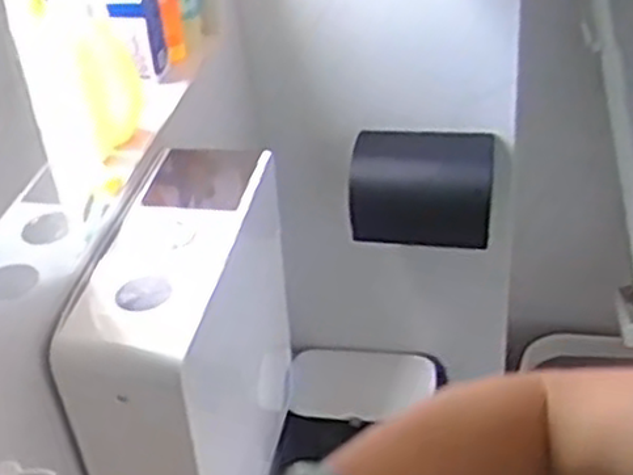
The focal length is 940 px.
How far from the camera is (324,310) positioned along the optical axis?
1.79 m

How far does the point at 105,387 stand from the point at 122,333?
2.03 inches

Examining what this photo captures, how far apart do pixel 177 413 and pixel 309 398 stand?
0.77m

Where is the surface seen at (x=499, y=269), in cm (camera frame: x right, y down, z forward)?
(35.7, 6.2, 184.4)

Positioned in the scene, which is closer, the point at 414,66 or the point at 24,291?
the point at 24,291

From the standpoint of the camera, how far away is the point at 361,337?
6.062 feet

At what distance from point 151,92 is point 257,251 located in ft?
1.33

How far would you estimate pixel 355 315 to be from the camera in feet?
5.96

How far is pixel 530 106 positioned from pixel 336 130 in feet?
1.13

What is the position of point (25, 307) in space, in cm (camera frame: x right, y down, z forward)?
(-29.1, 7.0, 93.3)

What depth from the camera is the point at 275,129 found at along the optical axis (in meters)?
1.49

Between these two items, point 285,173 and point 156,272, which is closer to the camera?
point 156,272

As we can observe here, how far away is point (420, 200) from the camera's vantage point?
1.45 m

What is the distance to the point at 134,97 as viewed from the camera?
111.4 centimetres

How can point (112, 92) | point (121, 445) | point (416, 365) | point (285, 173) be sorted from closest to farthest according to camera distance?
point (121, 445), point (112, 92), point (285, 173), point (416, 365)

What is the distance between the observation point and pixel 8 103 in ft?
2.74

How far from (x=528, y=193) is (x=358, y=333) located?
41.9cm

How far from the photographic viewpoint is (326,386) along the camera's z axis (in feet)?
5.36

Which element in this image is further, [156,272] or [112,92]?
[112,92]

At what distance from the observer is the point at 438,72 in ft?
4.60

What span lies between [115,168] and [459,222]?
0.59 metres

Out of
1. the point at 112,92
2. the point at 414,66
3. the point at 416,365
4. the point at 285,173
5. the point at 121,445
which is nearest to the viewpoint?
the point at 121,445

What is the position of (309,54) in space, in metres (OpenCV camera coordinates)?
(-0.010, -0.274, 1.414)
